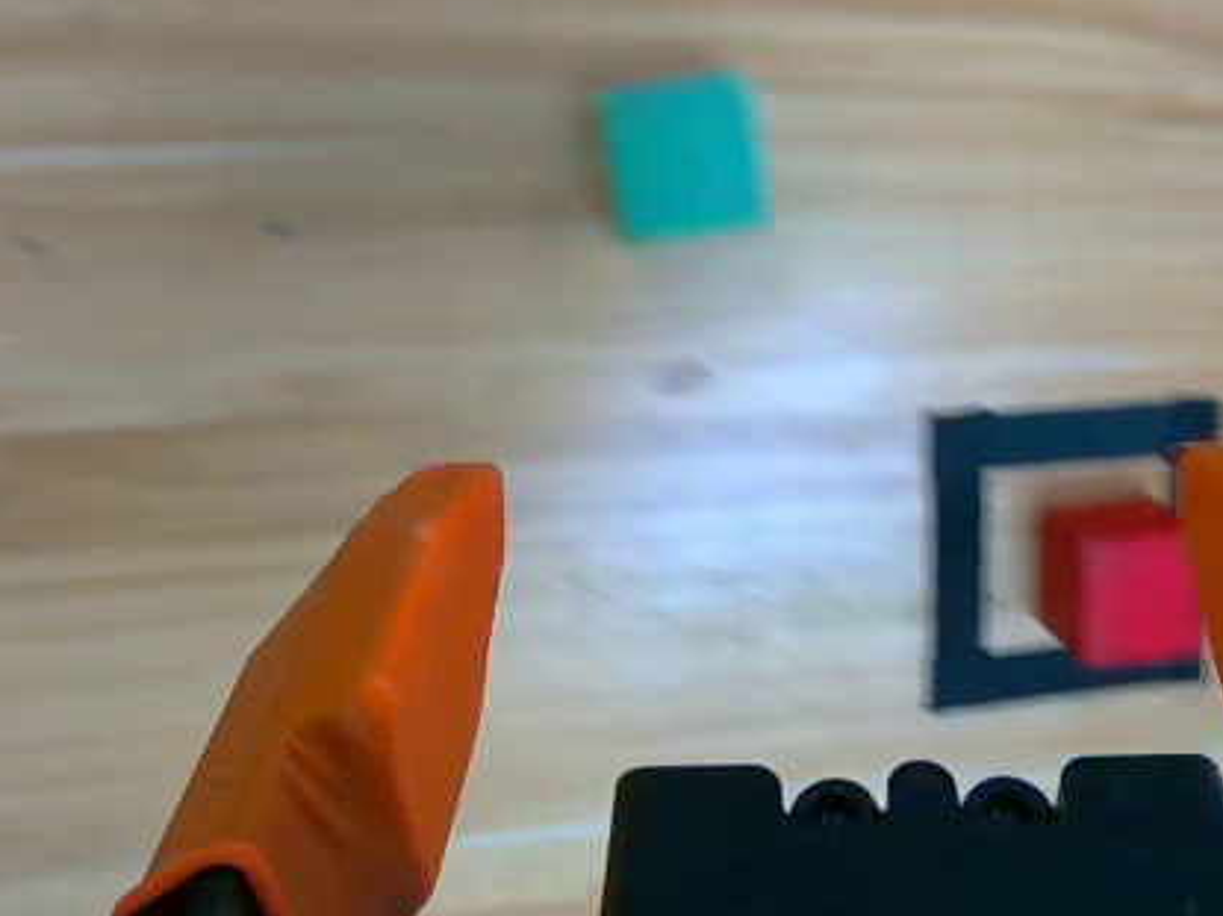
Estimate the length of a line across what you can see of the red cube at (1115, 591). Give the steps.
True span ~ 5.3 cm
Edges: (1105, 503), (1125, 666)
Span in pixels = sqrt((1125 - 1105)**2 + (666 - 503)**2) = 164 px
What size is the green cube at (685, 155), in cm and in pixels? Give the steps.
True span ~ 3.9 cm
Edges: (609, 167), (758, 145)
Span in pixels = sqrt((758 - 609)**2 + (167 - 145)**2) = 151 px
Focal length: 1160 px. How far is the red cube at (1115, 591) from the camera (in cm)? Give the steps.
Distance = focal length * true span / span in pixels = 1160 * 5.3 / 164 = 37.5 cm
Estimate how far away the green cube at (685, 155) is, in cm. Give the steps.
Distance = focal length * true span / span in pixels = 1160 * 3.9 / 151 = 30.0 cm
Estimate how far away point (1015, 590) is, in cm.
38.7
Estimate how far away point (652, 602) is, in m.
0.367
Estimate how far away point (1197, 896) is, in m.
0.071
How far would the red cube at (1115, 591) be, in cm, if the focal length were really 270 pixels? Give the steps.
Distance = focal length * true span / span in pixels = 270 * 5.3 / 164 = 8.7 cm
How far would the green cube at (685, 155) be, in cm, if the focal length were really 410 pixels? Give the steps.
Distance = focal length * true span / span in pixels = 410 * 3.9 / 151 = 10.6 cm
